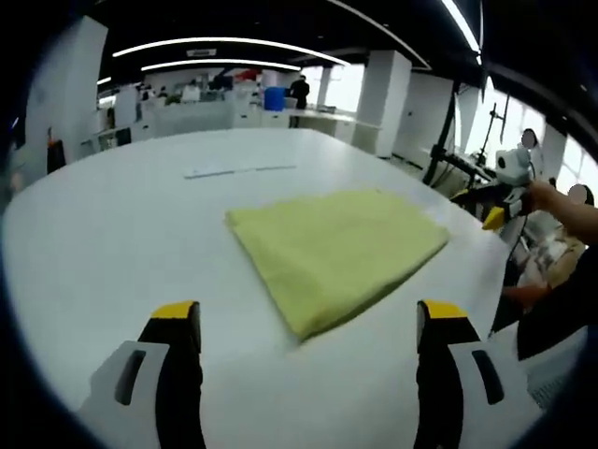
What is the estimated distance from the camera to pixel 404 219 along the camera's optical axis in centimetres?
38.0

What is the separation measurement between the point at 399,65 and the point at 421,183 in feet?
14.277

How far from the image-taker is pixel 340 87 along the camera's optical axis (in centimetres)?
486.0

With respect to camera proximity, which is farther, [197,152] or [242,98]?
[242,98]

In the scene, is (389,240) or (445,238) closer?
(389,240)

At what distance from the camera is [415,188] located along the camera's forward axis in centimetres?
57.1

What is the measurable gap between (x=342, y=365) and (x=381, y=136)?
4.459 metres

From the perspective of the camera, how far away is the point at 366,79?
363.8 centimetres

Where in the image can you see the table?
[112,234]

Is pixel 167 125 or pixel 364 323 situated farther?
pixel 167 125

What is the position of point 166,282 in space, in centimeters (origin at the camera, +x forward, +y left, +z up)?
(17.5, 15.9, -7.1)

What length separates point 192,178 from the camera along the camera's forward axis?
39.2 cm

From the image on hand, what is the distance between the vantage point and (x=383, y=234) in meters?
0.322

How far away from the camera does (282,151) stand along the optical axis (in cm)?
64.4

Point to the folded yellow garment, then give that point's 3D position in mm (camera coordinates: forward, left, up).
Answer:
(336, 253), at (266, -40, -46)

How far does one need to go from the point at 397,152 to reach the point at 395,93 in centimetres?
159.7

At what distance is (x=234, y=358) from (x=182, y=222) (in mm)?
220

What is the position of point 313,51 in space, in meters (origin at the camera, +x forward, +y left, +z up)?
(4.044, -0.169, 4.635)

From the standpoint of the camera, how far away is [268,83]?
5.334 metres
